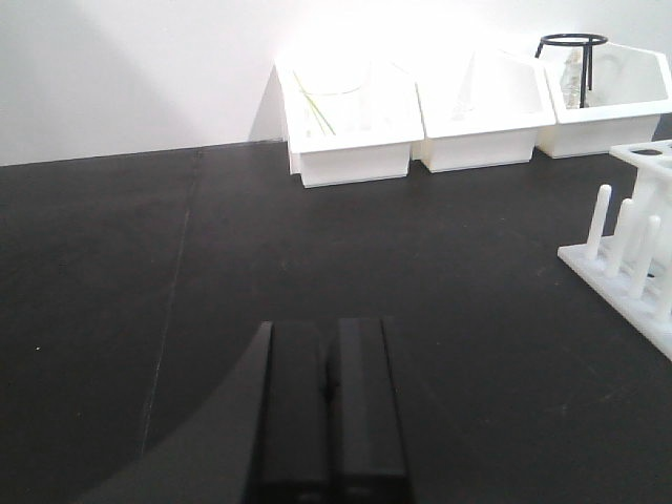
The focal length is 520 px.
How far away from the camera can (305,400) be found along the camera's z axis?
0.088 meters

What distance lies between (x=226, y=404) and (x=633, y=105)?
0.687 metres

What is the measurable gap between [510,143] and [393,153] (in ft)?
0.484

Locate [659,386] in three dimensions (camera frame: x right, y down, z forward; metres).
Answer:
(0.207, 0.098, 0.320)

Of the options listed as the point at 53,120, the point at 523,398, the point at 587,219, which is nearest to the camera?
the point at 523,398

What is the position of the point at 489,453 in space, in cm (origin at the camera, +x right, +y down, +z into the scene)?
(9.0, 12.2, 28.3)

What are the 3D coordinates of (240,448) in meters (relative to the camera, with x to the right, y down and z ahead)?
(-0.011, 0.030, 0.071)

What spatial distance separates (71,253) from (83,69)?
0.336 m

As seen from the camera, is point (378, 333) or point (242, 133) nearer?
point (378, 333)

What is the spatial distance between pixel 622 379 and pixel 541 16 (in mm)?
635

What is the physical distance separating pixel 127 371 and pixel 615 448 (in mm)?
309

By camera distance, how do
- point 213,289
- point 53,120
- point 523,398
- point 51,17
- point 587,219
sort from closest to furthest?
point 523,398 < point 213,289 < point 587,219 < point 51,17 < point 53,120

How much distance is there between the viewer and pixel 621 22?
2.654 ft

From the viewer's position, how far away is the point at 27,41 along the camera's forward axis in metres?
0.704

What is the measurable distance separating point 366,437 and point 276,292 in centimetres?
36.5

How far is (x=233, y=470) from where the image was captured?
0.066 meters

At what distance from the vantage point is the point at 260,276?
462mm

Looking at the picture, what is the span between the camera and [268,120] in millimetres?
800

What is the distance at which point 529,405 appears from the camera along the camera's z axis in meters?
0.315

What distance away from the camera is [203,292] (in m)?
0.446

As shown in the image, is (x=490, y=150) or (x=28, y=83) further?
(x=28, y=83)

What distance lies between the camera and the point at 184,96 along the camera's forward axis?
76.7 cm

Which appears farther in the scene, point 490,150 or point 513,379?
point 490,150
